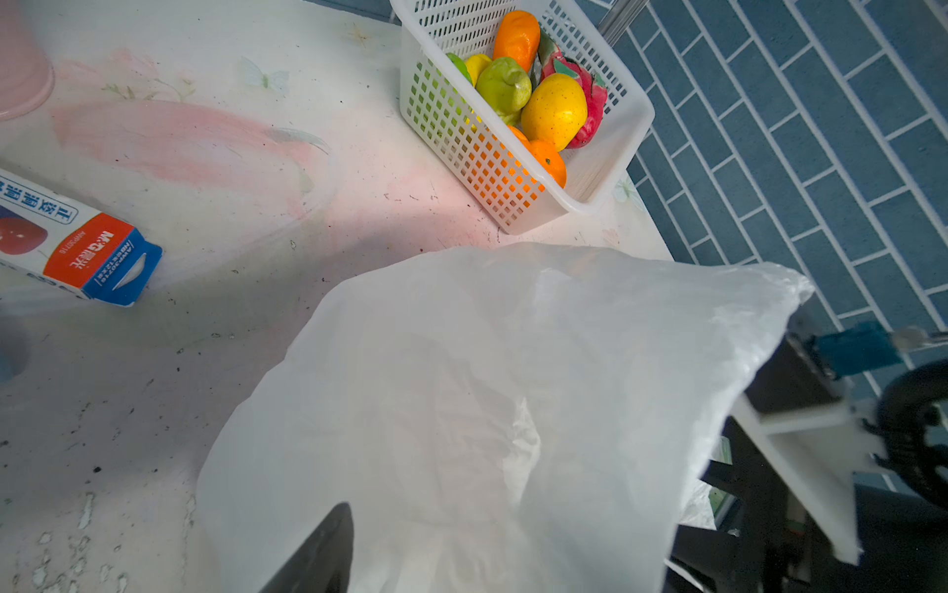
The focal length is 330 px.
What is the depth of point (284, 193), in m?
0.290
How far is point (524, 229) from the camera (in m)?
0.380
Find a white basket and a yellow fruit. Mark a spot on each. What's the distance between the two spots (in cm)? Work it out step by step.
White basket: pixel (452, 118), depth: about 32.4 cm
Yellow fruit: pixel (554, 114), depth: about 38.0 cm
Offset across the image: about 12.1 cm
Depth offset = 38.0 - 32.4 = 5.6 cm
Total distance = sqrt(offset across the image^2 + depth offset^2) = sqrt(12.1^2 + 5.6^2) = 13.3 cm
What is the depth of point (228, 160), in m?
0.277
